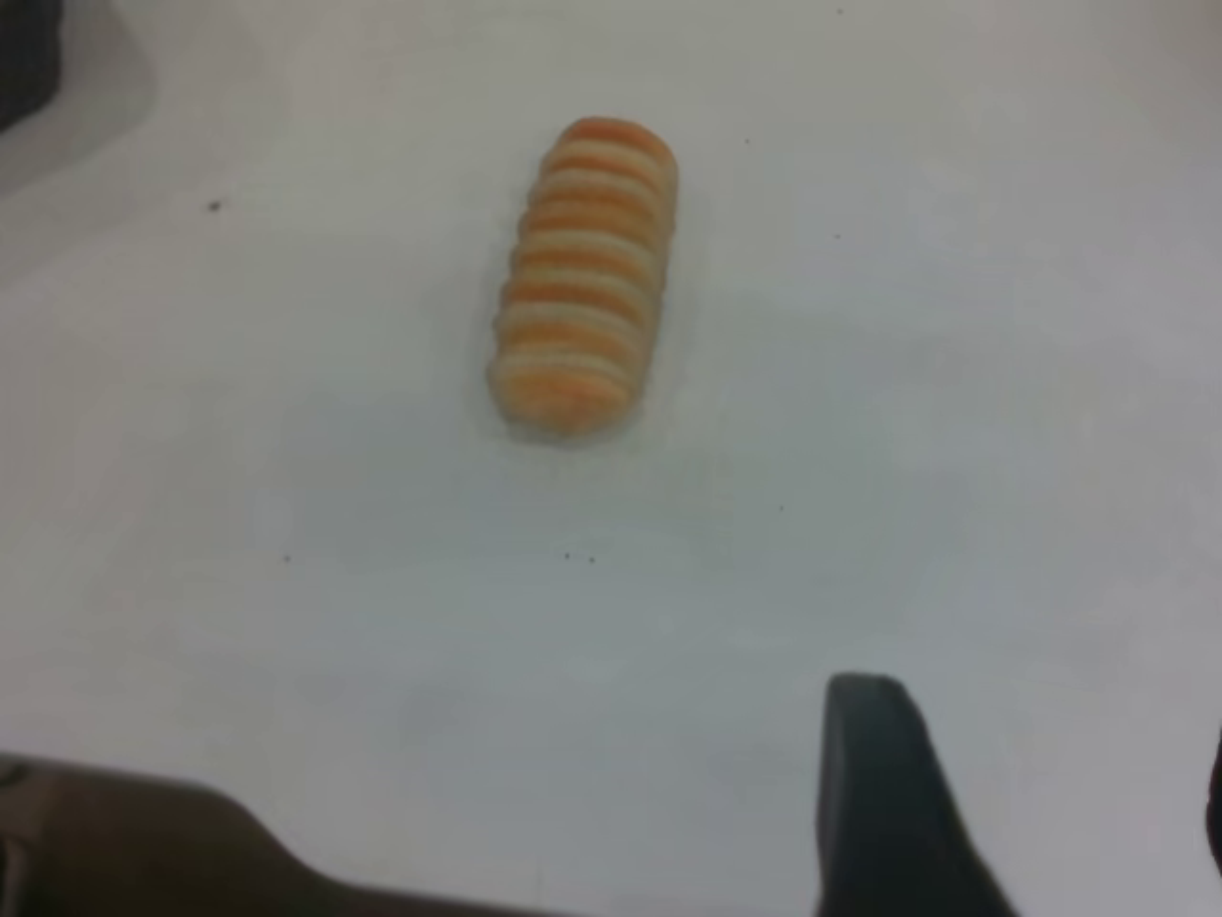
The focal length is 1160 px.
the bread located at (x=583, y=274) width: 6 cm
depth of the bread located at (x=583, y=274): 46 cm
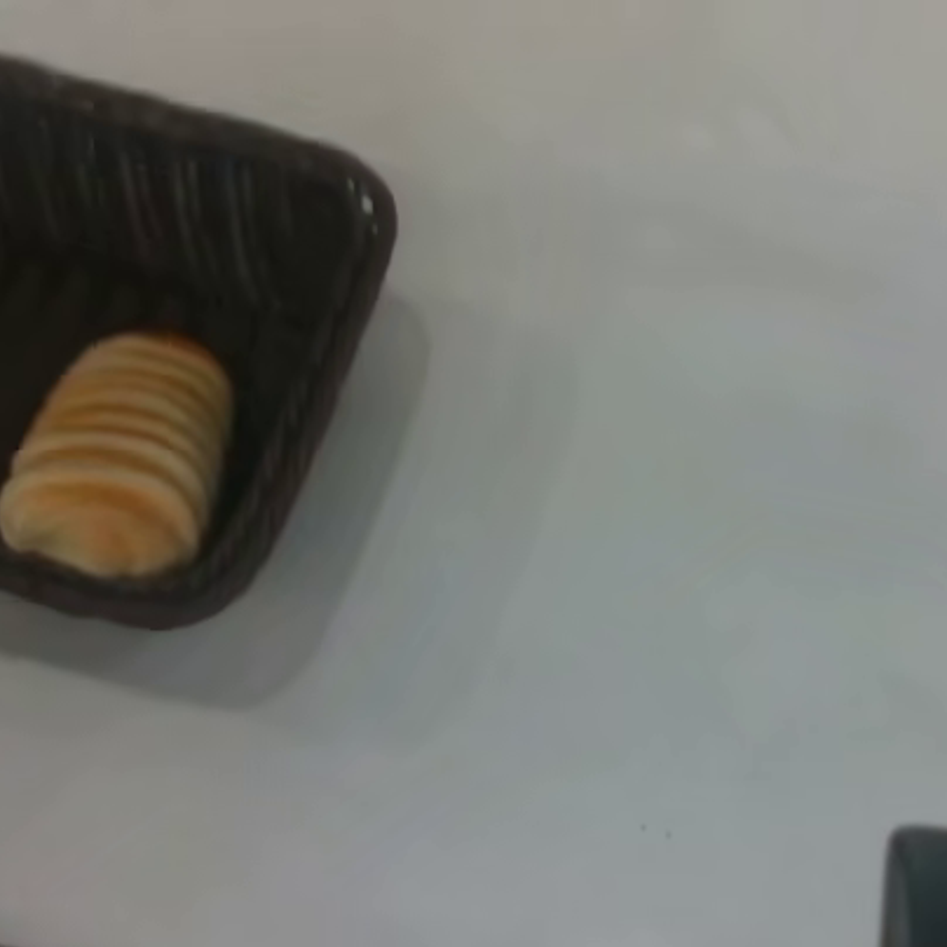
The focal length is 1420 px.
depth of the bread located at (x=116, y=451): 49 cm
